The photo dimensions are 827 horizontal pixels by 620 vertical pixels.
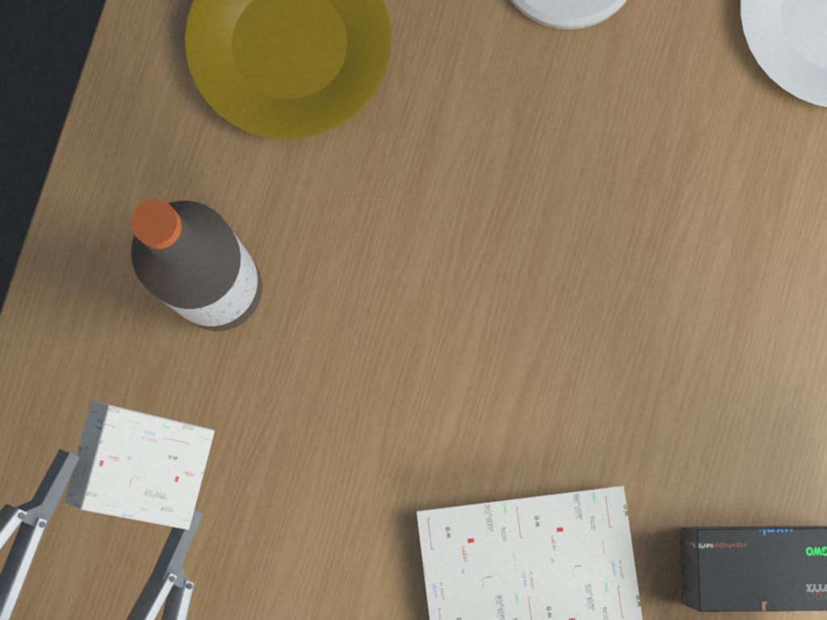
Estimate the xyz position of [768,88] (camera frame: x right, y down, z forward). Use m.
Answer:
(0.310, -0.194, 1.244)

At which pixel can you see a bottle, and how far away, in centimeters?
(195, 263), 99.8 centimeters

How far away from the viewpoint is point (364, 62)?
123.6 cm

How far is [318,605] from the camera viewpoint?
1.189 m

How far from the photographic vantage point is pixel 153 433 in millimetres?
943

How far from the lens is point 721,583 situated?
1.116m

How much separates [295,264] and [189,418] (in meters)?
0.160

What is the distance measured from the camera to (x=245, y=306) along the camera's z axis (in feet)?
3.835

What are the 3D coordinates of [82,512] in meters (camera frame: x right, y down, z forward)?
(-0.279, 0.170, 1.199)

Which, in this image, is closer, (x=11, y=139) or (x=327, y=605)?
(x=327, y=605)

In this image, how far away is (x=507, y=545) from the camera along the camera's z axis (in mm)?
1171

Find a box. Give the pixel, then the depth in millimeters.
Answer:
(139, 466), 938 millimeters

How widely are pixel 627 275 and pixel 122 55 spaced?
0.482 m

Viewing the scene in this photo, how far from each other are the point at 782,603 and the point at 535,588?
19.5 centimetres

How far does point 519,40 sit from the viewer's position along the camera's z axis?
4.101 ft

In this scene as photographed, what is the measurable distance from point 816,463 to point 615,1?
17.04 inches

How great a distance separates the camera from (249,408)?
121.0 cm

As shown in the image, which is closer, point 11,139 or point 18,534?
point 18,534

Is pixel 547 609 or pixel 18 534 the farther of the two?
pixel 547 609
